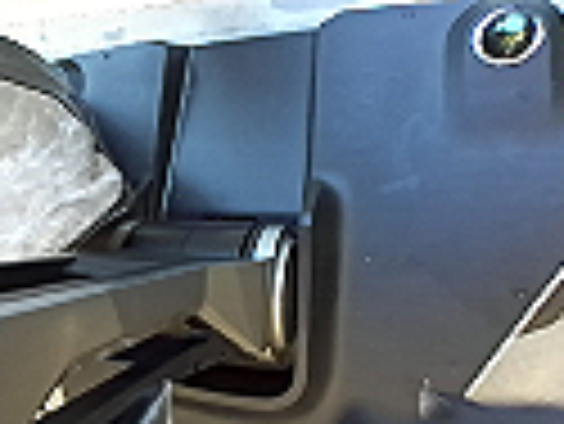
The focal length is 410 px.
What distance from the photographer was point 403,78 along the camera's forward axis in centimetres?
42.0

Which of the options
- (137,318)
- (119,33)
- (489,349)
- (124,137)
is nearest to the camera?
(137,318)

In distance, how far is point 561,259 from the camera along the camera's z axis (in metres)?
0.372

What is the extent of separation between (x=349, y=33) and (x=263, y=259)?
0.260 meters

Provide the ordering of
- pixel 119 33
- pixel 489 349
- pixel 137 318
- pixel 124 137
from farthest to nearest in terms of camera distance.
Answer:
pixel 119 33
pixel 124 137
pixel 489 349
pixel 137 318

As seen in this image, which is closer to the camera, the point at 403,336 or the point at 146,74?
the point at 403,336

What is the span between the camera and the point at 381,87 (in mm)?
425

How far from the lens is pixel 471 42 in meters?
0.405

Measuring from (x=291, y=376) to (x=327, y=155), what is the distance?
0.224 metres

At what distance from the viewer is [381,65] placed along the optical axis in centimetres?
42.6

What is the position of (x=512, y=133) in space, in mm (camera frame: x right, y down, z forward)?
(208, -72, 392)

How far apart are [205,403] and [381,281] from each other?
212 mm

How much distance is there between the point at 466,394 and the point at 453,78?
0.956ft

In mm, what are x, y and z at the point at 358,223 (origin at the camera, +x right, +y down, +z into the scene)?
(75, 11, 415)

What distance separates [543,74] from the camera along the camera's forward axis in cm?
38.7

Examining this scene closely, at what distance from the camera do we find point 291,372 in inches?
15.71

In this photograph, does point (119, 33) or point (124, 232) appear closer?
point (124, 232)

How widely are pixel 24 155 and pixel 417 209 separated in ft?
1.113

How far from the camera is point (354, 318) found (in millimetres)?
405

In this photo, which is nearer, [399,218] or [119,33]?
[399,218]

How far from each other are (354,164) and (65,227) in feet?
0.905

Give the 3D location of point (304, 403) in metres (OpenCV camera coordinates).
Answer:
(0.021, 0.189, 0.404)

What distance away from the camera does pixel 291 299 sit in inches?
14.50
